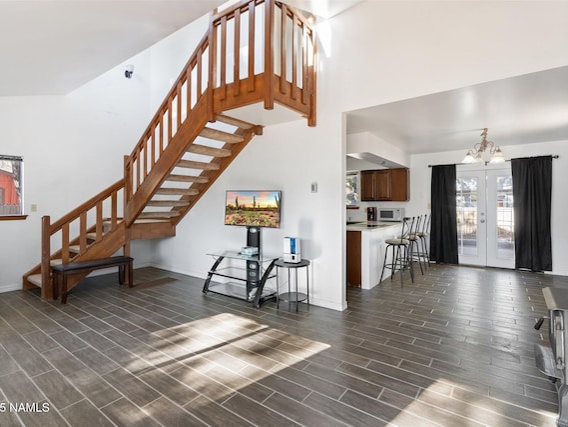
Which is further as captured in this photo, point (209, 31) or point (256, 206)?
point (256, 206)

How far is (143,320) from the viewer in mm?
3466

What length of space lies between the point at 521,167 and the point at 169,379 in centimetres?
681

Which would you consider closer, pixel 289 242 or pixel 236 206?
pixel 289 242

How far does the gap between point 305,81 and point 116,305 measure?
12.3 ft

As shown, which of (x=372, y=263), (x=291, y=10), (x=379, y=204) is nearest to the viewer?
(x=291, y=10)

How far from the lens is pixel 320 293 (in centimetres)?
395

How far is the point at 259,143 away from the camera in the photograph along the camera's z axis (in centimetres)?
457

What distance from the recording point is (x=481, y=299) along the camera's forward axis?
414 centimetres

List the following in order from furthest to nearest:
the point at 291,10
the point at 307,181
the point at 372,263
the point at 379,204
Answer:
the point at 379,204, the point at 372,263, the point at 307,181, the point at 291,10

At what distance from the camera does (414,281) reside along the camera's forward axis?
16.9 feet

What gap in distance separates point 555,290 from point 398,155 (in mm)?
4385

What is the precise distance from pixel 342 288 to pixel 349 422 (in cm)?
199

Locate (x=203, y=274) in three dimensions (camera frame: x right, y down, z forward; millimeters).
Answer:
(-1425, 1075, 5385)

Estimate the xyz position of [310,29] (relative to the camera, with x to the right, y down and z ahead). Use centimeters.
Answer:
(34, -227, 376)

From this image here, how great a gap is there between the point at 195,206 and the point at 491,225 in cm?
595

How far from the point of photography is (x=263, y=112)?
148 inches

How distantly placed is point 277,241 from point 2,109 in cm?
451

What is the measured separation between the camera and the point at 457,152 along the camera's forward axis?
6.48 metres

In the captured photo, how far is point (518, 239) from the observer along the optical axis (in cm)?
585

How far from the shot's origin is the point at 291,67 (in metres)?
3.65

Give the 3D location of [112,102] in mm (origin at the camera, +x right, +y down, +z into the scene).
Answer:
(-3295, -2128, 5887)

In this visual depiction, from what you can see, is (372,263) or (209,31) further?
(372,263)
